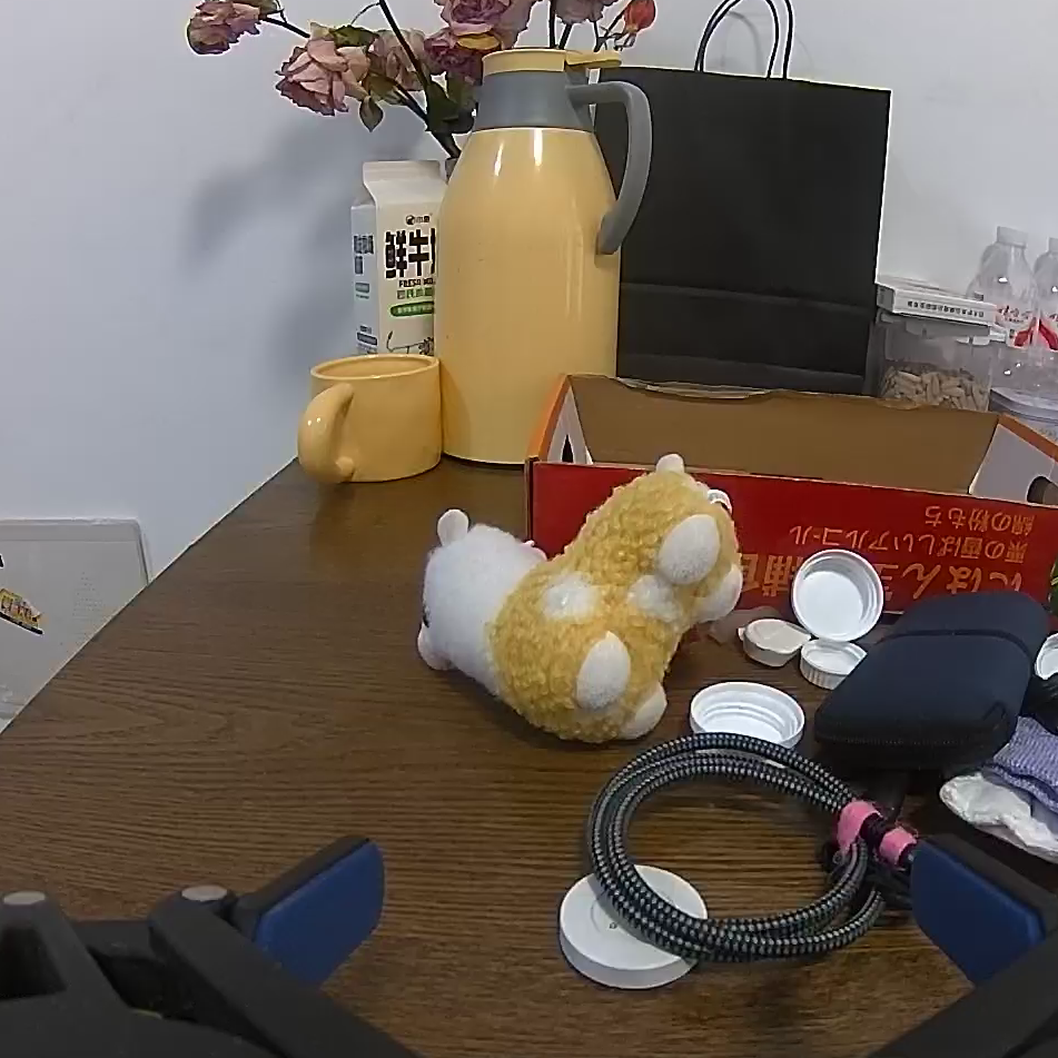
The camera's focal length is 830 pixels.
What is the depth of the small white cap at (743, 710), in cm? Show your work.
Real size ≈ 4.2 cm
Edge pixels: (692, 702), (804, 720)
Size in pixels = √((804 - 692)² + (720 - 702)²) = 113 px
Distance from the camera = focal length · real size / size in pixels = 830 · 4.2 / 113 = 30.8 cm
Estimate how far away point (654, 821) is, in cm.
27.0
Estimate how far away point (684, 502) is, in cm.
28.3
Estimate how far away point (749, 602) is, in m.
0.394
